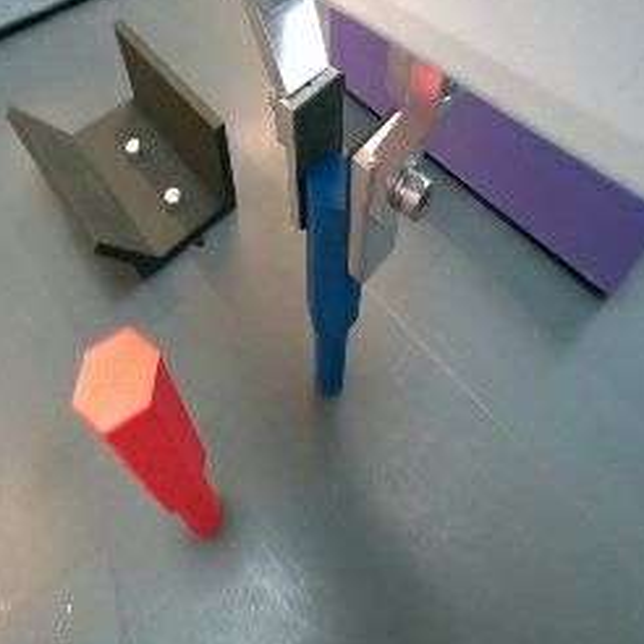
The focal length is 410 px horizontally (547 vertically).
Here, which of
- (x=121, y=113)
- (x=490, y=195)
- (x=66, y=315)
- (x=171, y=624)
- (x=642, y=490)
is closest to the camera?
(x=171, y=624)

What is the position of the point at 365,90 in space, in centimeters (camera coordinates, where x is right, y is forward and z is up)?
(3.2, 30.2, 12.9)

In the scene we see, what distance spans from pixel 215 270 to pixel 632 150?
21.6 centimetres

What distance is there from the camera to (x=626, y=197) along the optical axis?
0.662ft

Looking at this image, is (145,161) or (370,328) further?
(145,161)

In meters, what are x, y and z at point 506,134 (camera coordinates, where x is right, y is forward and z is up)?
(0.107, 0.235, 0.081)

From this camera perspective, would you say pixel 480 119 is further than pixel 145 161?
No

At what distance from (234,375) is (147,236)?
3.59 inches

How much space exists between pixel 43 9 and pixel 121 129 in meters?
0.172

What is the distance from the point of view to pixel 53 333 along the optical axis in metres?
0.226

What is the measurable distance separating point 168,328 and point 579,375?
0.224 m

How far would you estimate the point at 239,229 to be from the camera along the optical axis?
26.0 cm

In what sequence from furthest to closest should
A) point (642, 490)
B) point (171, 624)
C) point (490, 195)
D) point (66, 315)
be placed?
point (490, 195) > point (66, 315) > point (642, 490) > point (171, 624)

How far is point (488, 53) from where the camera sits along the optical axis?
0.218 ft

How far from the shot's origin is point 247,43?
1.150 feet

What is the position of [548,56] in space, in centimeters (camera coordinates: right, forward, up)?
(3.4, 6.1, 3.0)

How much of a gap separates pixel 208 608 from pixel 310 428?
7.4 centimetres

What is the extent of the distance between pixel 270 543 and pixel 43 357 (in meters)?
0.147

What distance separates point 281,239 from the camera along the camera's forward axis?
0.840ft

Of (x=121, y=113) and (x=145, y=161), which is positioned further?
(x=121, y=113)

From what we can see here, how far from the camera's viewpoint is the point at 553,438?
20.2 centimetres

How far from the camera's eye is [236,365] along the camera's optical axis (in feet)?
0.718

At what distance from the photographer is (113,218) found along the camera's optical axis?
0.237 m
